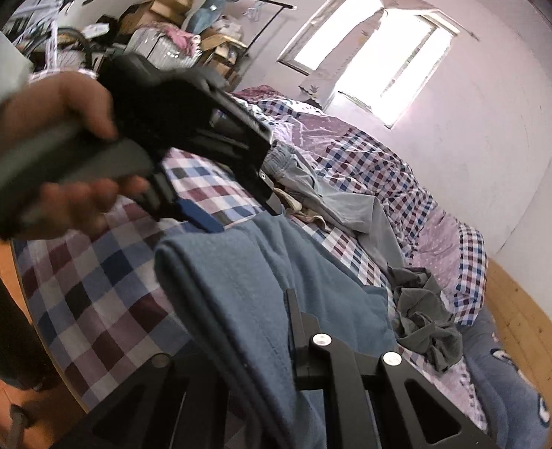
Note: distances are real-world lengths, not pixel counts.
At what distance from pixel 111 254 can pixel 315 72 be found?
1.439 meters

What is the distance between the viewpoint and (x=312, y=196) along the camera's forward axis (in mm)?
505

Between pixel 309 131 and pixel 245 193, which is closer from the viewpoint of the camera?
pixel 245 193

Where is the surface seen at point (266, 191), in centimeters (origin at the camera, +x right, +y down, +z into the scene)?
(-0.8, -2.6, 18.0)

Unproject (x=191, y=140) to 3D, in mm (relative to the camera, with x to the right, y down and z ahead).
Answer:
(-55, -55, 135)

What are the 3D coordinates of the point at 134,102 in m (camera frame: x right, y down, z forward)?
(-0.081, -0.072, 0.099)

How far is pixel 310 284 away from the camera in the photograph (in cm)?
24.2

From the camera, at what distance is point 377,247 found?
2.113ft

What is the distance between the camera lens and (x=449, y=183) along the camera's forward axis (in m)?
1.128

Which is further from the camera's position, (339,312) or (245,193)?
(245,193)

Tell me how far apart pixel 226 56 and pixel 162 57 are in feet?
1.586

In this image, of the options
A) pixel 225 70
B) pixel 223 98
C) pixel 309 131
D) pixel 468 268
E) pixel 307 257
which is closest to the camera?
pixel 223 98

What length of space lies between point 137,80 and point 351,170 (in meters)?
0.878

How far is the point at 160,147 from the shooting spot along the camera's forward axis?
0.131 m

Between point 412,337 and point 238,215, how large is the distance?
1.226 ft

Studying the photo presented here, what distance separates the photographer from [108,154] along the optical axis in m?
0.098

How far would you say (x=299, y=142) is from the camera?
898 millimetres

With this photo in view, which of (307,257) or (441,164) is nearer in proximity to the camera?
(307,257)

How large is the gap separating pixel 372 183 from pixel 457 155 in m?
0.808

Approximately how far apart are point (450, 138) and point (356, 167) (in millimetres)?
861

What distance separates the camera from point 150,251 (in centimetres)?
18.2

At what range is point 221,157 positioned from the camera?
149 millimetres

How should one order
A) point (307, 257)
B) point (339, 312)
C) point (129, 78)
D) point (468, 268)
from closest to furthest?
point (129, 78) → point (339, 312) → point (307, 257) → point (468, 268)
